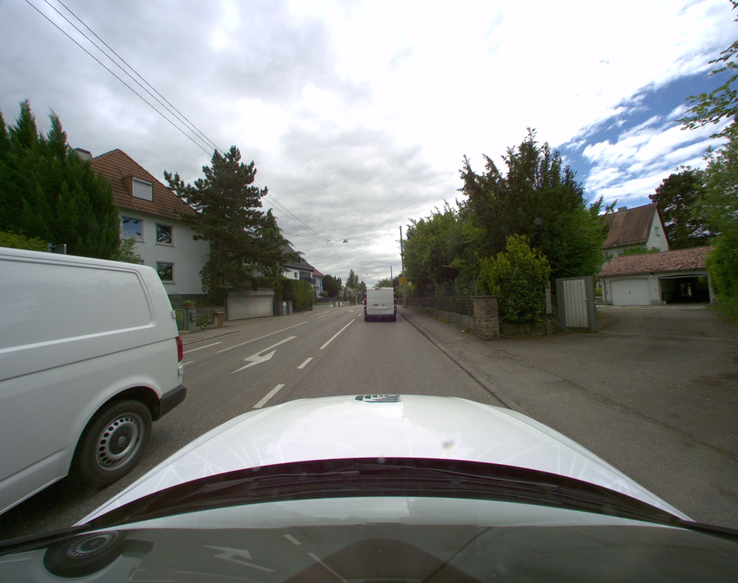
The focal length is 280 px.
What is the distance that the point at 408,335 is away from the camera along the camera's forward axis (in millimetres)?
10020

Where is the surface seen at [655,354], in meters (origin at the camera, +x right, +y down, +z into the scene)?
(5.65, 1.29, 5.55)

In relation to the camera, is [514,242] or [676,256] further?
[676,256]

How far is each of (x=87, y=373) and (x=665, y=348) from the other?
952 centimetres

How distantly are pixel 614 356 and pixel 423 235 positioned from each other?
12.4m

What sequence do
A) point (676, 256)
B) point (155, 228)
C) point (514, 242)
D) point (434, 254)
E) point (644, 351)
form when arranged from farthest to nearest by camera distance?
point (676, 256) → point (155, 228) → point (434, 254) → point (514, 242) → point (644, 351)

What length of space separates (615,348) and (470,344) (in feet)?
10.4

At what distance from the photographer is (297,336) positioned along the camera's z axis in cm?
1042

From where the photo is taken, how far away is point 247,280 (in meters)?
21.8

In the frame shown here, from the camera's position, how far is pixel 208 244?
22.9 m

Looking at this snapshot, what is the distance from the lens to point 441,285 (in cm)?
1378

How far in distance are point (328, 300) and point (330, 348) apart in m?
46.6

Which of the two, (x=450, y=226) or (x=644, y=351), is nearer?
(x=644, y=351)

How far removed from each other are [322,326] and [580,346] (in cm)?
1058

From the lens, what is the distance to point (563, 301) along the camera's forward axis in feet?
30.7

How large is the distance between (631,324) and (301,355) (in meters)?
11.5

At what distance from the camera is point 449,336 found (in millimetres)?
9039

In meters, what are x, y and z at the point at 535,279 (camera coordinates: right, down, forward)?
(4.71, -0.31, 8.06)

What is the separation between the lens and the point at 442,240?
15.9 metres

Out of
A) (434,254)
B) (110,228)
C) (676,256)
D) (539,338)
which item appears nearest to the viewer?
(539,338)

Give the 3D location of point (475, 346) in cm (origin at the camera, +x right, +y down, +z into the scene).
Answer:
(270, 148, 738)

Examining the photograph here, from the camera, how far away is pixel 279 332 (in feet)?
40.9

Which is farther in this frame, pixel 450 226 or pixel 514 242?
pixel 450 226
